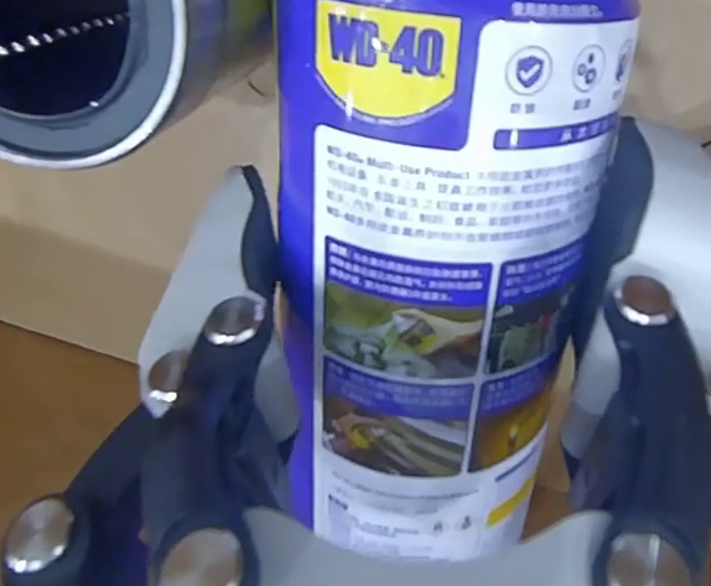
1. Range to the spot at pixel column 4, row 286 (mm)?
211 mm
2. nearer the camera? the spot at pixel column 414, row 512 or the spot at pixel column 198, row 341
the spot at pixel column 198, row 341
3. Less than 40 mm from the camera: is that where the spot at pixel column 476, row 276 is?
no
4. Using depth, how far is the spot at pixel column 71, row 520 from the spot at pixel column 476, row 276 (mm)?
60 mm
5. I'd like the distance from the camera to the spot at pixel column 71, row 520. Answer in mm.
82 mm
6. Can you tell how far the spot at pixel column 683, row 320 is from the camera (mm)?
79 mm
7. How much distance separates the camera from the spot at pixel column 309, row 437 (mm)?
124 mm
